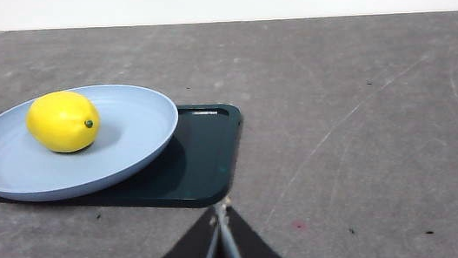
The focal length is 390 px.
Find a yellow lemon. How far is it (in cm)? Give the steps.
Location: (61, 118)
Endpoints: (26, 122), (99, 122)
Apparent size = 99 - 26 = 73 px
Real size: about 6.6 cm
Distance from the camera = focal length * real size / apparent size = 390 * 6.6 / 73 = 35.3 cm
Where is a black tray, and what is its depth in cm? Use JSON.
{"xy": [190, 175], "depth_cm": 34.3}
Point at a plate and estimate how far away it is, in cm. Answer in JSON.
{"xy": [3, 160], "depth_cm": 36.9}
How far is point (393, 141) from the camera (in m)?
0.371
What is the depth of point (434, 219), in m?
0.286
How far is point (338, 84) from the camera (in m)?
0.481
